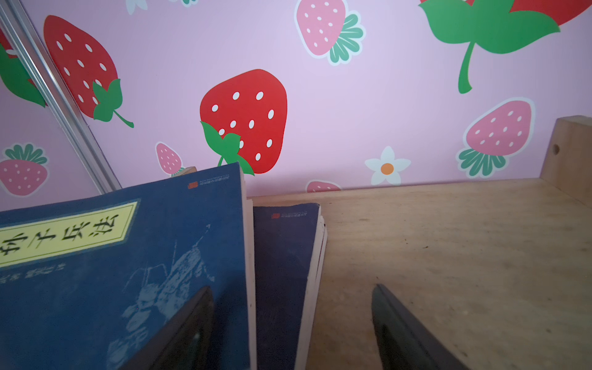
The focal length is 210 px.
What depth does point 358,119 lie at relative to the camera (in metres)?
0.311

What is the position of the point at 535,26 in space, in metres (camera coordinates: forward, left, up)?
(0.219, -0.257, 0.152)

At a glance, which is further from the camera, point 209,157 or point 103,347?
point 209,157

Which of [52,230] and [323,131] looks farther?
[323,131]

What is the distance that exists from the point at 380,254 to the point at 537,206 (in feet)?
0.426

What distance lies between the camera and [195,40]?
0.338 m

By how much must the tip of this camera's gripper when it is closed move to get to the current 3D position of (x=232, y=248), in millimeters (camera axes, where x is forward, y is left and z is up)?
(18, 32, 16)

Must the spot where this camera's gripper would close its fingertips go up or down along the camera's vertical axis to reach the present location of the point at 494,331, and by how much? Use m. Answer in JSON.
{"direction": "down", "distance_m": 0.017}

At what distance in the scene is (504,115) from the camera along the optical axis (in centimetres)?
25.6

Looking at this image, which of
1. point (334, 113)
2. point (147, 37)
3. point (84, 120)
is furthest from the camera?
point (84, 120)

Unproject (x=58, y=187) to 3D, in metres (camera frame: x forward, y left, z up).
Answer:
(0.454, 0.514, -0.013)

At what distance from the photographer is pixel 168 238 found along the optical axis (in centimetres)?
12.9

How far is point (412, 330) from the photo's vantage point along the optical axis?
0.067m

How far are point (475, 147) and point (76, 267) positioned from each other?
0.418m

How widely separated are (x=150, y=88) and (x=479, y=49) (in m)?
0.519

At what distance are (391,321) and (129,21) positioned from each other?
1.717 feet

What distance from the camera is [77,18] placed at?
0.382 m

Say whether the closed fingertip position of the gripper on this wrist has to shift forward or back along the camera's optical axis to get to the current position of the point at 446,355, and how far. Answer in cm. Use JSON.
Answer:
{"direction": "back", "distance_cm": 3.6}

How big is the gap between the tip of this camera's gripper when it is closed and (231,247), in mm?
41

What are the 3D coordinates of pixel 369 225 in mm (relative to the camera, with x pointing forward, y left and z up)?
(183, -68, -37)

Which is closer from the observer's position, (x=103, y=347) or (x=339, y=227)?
(x=103, y=347)

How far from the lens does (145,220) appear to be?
143mm

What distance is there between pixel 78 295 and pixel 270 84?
1.012ft

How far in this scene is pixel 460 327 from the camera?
10.3 centimetres

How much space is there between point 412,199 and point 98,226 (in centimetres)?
26.1

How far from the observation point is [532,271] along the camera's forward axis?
11.9cm

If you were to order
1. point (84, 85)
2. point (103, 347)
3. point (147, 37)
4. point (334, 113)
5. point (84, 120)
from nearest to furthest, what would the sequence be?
point (103, 347)
point (334, 113)
point (147, 37)
point (84, 85)
point (84, 120)
